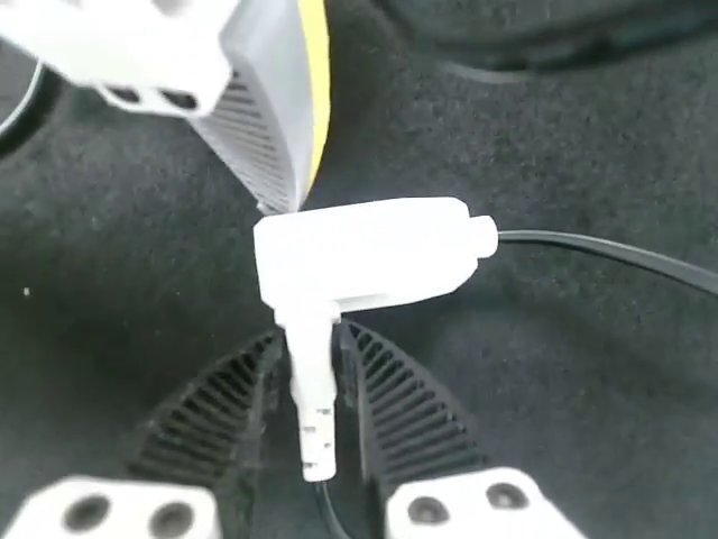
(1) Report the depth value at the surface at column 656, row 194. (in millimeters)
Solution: 163
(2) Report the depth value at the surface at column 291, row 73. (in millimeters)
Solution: 90
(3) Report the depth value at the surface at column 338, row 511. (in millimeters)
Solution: 152
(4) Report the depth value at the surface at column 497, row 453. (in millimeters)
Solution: 88
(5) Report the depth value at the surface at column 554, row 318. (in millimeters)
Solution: 159
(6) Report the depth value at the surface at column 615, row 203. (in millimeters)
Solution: 163
